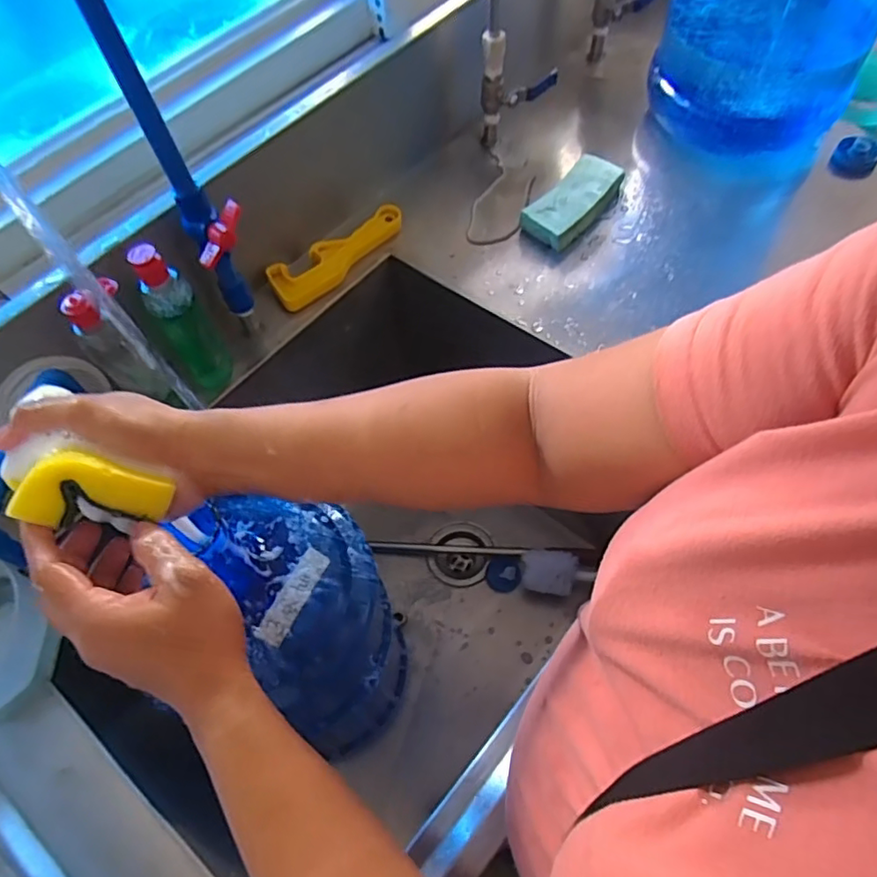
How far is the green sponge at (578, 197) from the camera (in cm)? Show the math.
Edges: (532, 239), (615, 164)
Real size ≈ 14.5 cm
Size in pixels = √((615 − 532)² + (239 − 164)²) = 112 px
Focal length ≈ 580 px
Depth = focal length × real size / size in pixels = 580 × 14.5 / 112 = 75.1 cm
